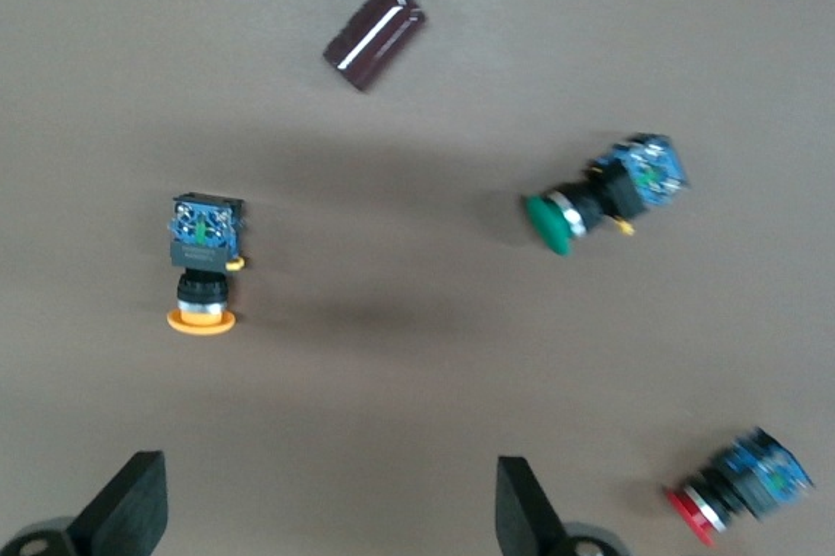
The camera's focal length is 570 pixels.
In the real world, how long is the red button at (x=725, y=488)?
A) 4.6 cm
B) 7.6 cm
B

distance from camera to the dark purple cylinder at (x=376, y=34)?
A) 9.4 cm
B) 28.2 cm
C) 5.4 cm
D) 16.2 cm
B

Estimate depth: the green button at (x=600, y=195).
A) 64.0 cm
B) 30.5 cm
B

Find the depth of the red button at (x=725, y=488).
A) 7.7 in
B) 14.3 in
B

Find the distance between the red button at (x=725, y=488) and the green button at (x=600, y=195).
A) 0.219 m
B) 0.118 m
A

